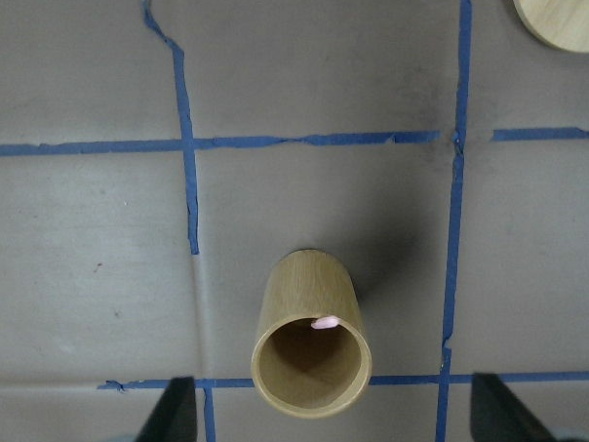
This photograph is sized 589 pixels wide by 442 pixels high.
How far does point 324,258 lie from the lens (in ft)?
1.32

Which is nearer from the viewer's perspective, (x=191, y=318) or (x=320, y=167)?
(x=320, y=167)

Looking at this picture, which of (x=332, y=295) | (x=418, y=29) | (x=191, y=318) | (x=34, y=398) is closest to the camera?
(x=332, y=295)

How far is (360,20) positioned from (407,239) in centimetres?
19.3

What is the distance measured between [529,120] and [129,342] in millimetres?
424

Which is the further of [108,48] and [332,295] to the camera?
[108,48]

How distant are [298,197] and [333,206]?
0.03 meters

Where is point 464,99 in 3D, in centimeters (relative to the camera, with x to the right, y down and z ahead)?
(14.4, -10.3, 37.9)

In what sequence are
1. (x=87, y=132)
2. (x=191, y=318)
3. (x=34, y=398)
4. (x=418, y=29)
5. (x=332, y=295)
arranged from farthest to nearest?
(x=34, y=398)
(x=191, y=318)
(x=87, y=132)
(x=418, y=29)
(x=332, y=295)

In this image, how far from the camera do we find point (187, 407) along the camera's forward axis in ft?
0.44

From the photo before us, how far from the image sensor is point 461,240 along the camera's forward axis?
0.41 metres

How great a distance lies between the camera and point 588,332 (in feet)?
1.41

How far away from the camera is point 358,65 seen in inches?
14.76

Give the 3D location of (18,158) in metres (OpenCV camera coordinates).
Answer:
(-0.247, -0.056, 0.404)

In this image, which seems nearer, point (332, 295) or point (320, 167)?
point (332, 295)

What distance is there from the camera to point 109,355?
453 mm

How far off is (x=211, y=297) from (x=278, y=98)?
196mm

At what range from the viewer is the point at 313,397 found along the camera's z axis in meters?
0.33

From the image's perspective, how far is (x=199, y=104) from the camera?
387mm

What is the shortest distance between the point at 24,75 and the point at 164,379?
1.014ft

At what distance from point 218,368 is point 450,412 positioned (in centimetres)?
23.9

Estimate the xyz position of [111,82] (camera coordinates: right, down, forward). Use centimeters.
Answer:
(-15.5, -11.8, 38.5)

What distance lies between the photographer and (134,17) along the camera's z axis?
0.37 meters
